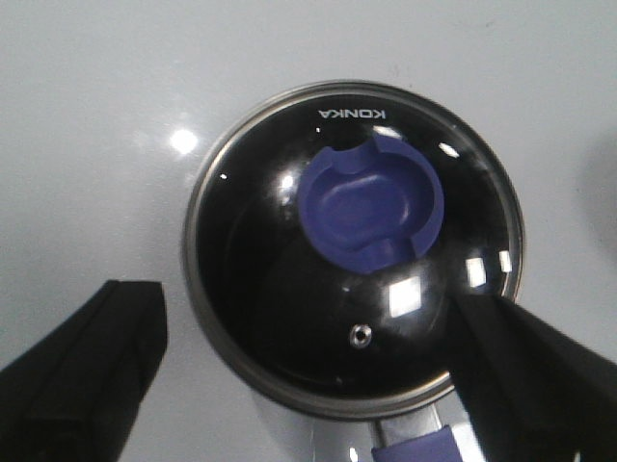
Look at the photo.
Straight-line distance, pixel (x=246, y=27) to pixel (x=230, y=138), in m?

About 0.168m.

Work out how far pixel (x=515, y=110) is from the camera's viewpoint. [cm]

About 36.9cm.

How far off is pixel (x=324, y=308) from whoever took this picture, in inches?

About 8.6in.

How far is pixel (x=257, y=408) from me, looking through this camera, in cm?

About 29.6cm.

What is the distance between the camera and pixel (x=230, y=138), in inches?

About 10.1in.

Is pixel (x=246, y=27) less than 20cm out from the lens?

No.

